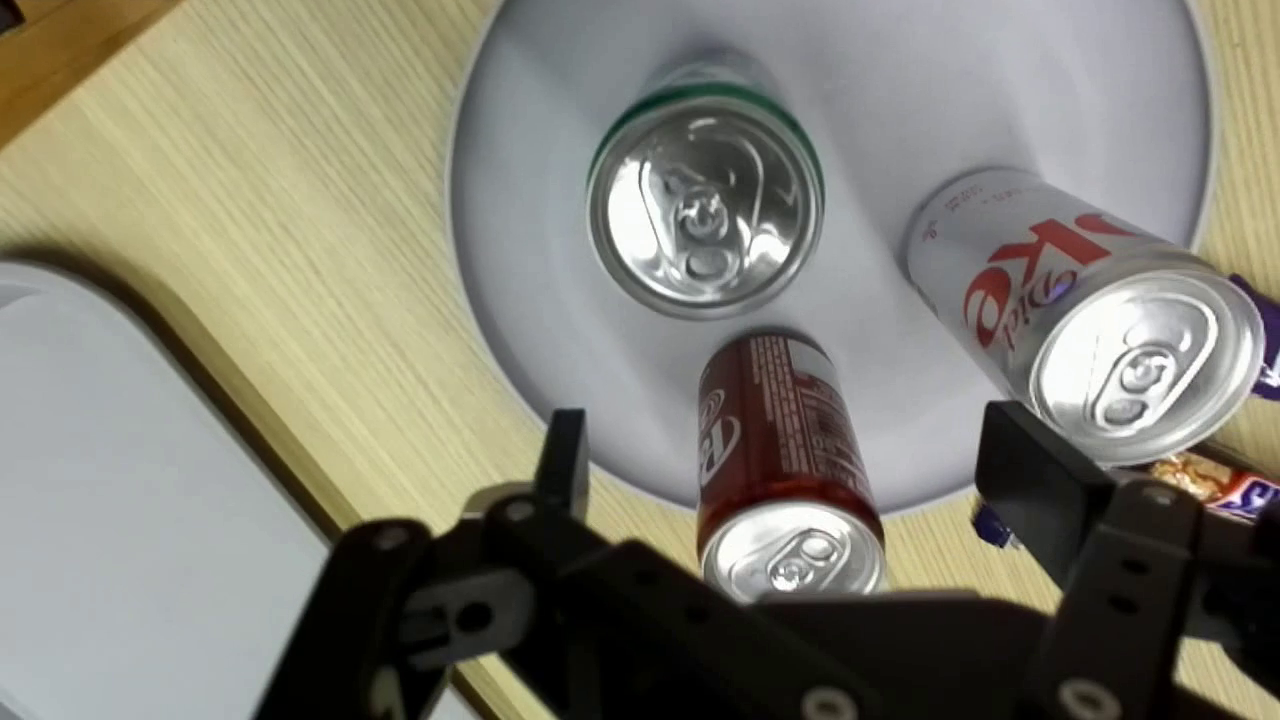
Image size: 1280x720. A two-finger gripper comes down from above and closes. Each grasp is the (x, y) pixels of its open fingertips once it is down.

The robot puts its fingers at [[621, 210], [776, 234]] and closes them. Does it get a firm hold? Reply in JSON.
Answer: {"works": false, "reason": "too_narrow"}

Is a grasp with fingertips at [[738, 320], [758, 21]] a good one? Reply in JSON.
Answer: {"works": true}

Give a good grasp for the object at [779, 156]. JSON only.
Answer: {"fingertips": [[559, 182], [849, 183]]}

